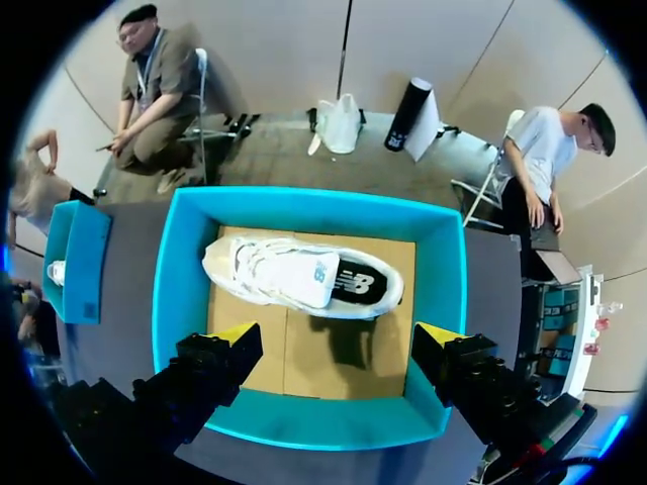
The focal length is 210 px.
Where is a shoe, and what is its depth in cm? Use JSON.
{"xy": [319, 280], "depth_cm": 23.4}
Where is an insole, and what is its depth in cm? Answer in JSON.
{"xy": [360, 285], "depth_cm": 29.7}
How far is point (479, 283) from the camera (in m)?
0.368
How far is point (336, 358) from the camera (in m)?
0.311
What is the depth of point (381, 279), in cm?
28.9
